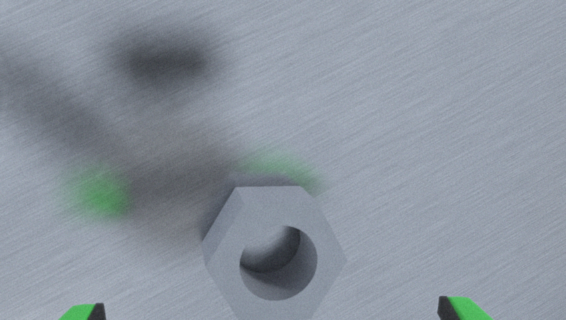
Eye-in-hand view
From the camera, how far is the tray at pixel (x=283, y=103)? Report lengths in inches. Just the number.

5

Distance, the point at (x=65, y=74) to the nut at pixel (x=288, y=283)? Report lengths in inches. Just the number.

3

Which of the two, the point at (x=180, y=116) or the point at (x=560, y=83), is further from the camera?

point at (x=560, y=83)

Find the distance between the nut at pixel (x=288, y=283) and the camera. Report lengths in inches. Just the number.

5

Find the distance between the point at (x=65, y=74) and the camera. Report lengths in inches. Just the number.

5

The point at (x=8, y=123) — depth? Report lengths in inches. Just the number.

5

